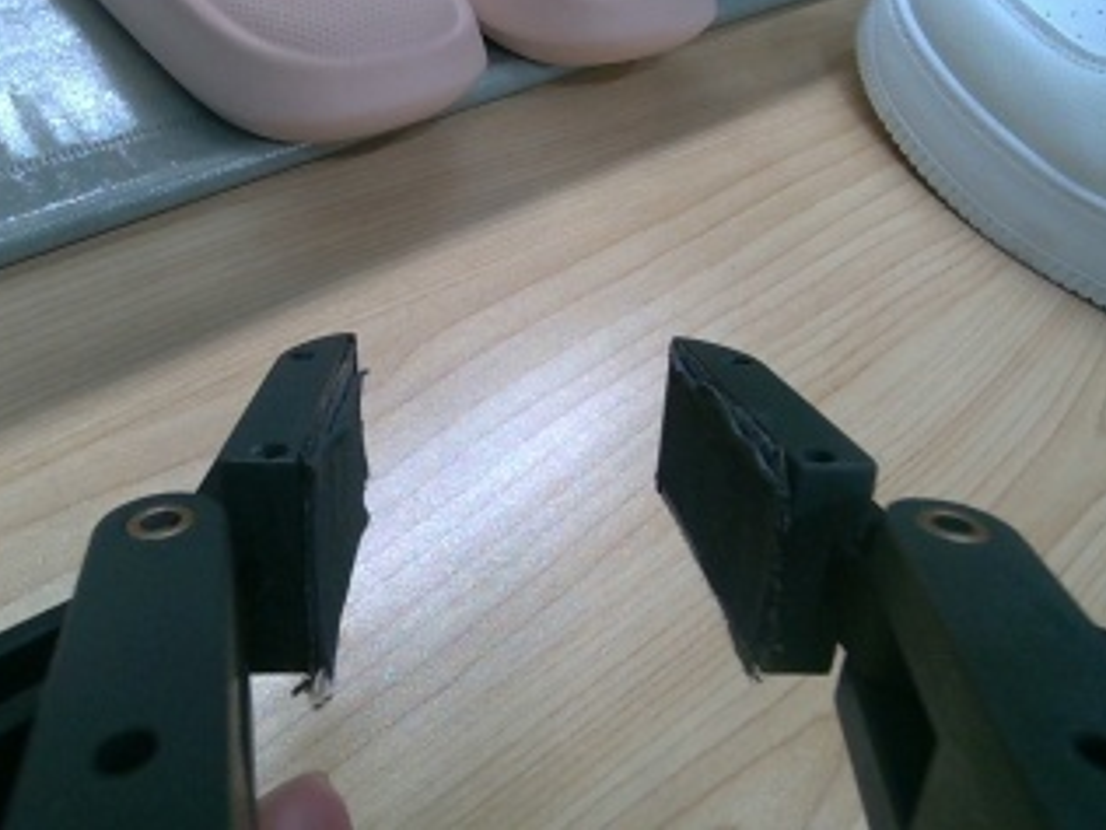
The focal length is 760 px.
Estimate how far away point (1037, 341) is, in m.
0.25
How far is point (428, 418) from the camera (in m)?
0.19
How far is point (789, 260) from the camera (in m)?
0.24
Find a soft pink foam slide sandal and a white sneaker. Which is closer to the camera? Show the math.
Soft pink foam slide sandal: pixel (320, 64), depth: about 19.5 cm
White sneaker: pixel (1034, 85), depth: about 25.2 cm
Comparison: 19.5 < 25.2
Answer: soft pink foam slide sandal
